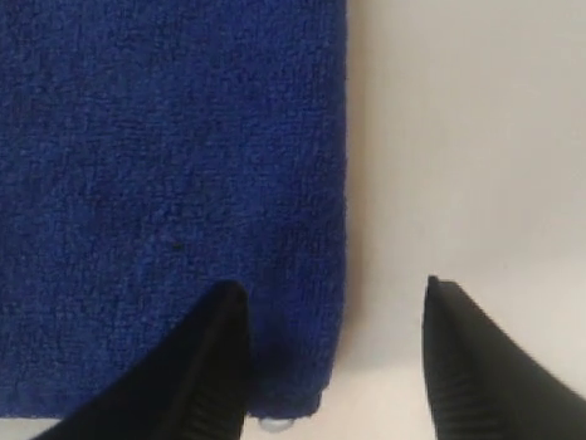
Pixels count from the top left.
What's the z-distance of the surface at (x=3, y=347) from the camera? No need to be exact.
13 cm
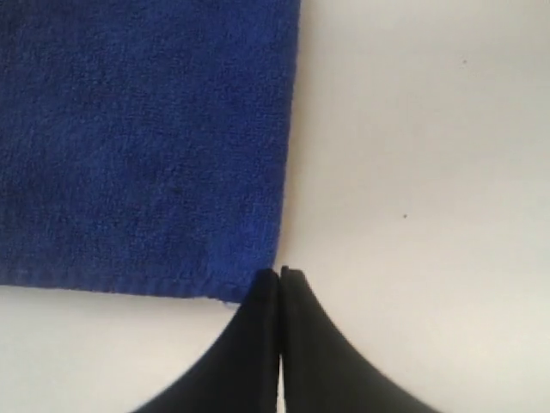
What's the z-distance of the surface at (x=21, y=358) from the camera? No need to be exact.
14 cm
